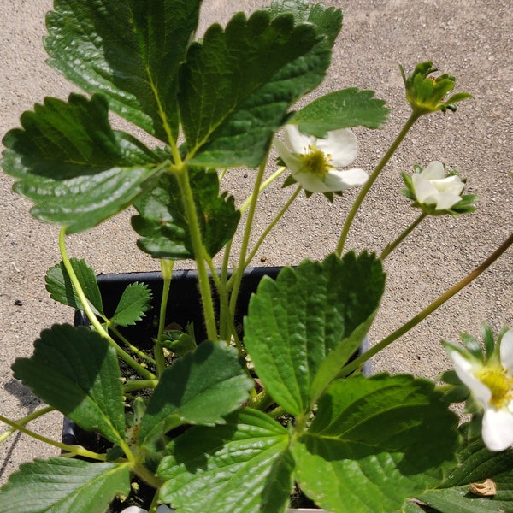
The real-world length of the broad green leaf at 311,324 comes to approximately 48 millimeters.
Measured from the camera, the farther of the black plastic pot at 175,313 and the white flower at 321,159 is the black plastic pot.
The distance from the broad green leaf at 311,324 to the flower bud at 430,90 is 83 millimeters.
